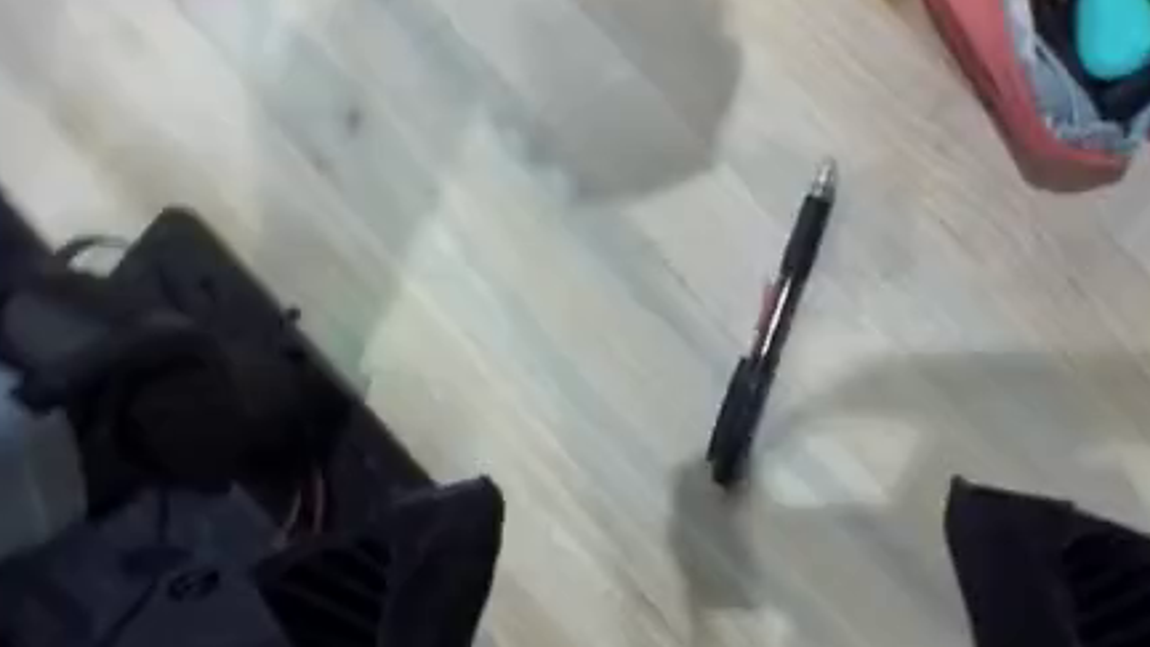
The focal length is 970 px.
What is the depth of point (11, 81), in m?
0.48
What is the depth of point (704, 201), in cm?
42.0
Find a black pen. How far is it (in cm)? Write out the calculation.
Pixel: (770, 320)
Endpoints: (717, 482), (826, 161)
Apparent span = sqrt((826 - 717)^2 + (482 - 161)^2) = 339 px
Actual span ≈ 14.2 cm
Distance = focal length * actual span / apparent span = 970 * 14.2 / 339 = 40.6 cm
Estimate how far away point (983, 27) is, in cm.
32.1
